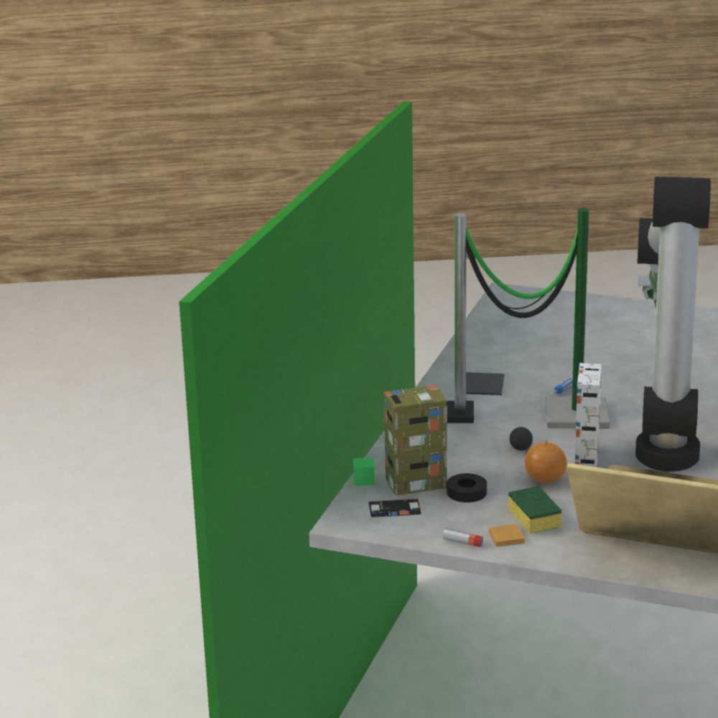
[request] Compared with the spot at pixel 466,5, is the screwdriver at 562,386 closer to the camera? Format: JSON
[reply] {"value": true}
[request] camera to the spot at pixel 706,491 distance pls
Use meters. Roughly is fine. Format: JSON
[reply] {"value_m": 2.6}
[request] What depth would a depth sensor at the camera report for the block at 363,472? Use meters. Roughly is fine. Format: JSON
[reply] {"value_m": 3.0}
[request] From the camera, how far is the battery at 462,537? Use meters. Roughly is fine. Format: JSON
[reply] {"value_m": 2.8}
